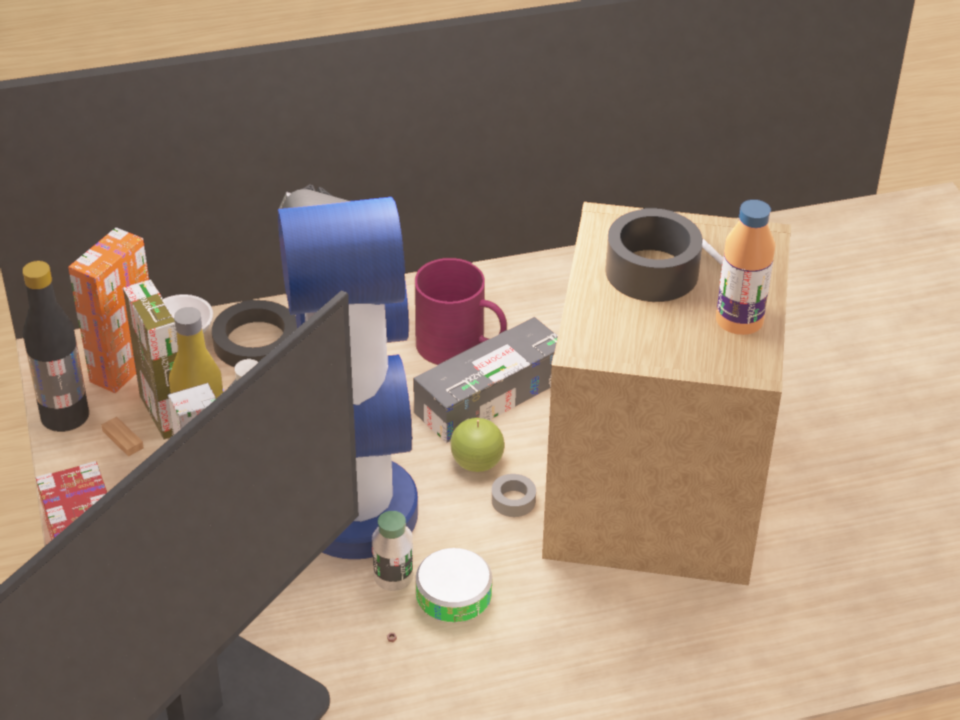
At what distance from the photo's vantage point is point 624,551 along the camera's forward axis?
2.01m

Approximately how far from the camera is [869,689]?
1.91 meters

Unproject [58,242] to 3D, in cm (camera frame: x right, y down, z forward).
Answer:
(-58.5, -16.3, 249.1)

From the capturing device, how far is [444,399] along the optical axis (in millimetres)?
2150

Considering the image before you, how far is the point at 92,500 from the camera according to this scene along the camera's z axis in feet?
6.59

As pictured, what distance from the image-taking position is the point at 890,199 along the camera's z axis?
2558 mm

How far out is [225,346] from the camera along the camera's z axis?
227.1 cm

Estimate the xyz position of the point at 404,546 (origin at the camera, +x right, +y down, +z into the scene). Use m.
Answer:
(-0.083, 0.204, 1.967)

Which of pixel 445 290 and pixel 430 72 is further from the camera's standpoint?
pixel 430 72

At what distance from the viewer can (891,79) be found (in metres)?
2.72

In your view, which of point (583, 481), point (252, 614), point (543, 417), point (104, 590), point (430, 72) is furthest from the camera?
point (430, 72)

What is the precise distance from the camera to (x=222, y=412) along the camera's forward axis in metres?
1.63

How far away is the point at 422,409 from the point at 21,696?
0.77 m

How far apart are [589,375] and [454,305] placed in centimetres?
40.6

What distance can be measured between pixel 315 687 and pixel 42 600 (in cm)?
45.8

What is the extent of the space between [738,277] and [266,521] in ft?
1.77

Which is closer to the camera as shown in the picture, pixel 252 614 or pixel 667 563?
pixel 252 614
